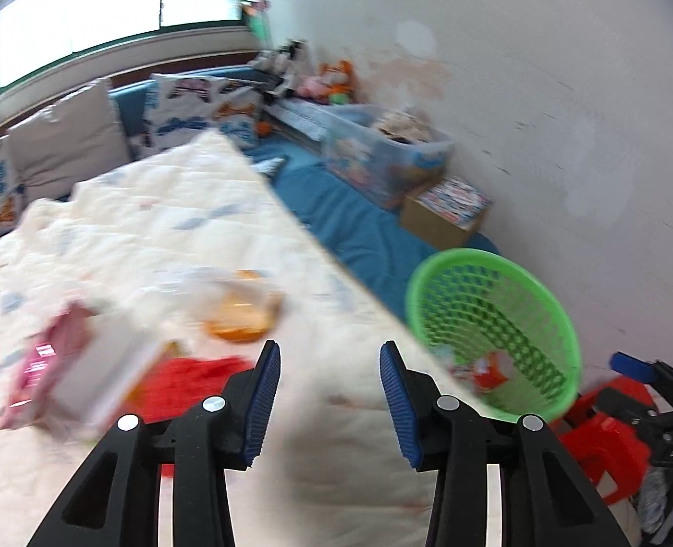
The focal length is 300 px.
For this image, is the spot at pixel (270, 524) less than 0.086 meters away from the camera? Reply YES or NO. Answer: NO.
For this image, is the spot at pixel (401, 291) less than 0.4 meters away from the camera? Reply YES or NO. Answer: NO.
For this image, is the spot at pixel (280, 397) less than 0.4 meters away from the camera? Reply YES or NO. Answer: YES.
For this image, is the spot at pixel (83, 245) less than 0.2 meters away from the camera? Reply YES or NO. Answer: NO.
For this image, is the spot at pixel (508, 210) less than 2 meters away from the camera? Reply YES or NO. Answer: YES.
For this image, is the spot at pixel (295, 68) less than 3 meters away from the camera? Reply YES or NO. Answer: YES.
